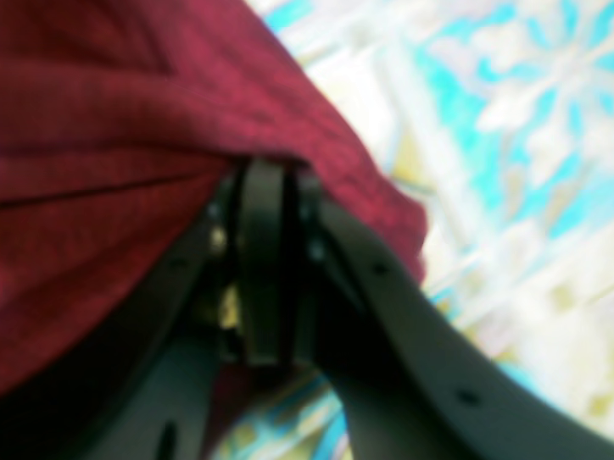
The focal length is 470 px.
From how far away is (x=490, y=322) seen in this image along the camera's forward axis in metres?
0.138

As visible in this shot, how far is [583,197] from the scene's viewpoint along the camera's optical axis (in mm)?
143

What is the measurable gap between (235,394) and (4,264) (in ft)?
0.221

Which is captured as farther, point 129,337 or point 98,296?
point 98,296

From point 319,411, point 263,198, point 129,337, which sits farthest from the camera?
point 319,411

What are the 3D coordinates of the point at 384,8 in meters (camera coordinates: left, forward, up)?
(-0.022, 0.133, 0.063)

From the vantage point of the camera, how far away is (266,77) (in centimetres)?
11.8

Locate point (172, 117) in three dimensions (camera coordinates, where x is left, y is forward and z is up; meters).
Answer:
(0.033, 0.111, 0.028)

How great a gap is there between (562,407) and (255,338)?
0.320ft

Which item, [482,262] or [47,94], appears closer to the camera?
[47,94]

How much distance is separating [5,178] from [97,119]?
27 millimetres

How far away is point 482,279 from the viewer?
138 millimetres

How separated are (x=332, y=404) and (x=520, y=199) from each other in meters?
0.080

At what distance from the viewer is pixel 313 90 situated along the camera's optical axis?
126 mm

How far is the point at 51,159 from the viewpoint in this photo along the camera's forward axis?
11.0 centimetres

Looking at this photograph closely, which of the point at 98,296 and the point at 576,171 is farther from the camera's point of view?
the point at 576,171

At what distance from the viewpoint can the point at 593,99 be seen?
14.4 centimetres

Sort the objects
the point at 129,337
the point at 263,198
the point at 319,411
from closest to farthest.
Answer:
1. the point at 129,337
2. the point at 263,198
3. the point at 319,411

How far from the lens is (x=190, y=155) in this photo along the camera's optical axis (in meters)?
0.114

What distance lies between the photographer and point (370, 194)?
0.130 m

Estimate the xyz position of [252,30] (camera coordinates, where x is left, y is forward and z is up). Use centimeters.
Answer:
(1.4, 11.9, 5.2)

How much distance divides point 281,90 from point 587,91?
0.093 metres

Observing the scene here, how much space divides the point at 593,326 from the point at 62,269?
0.150m
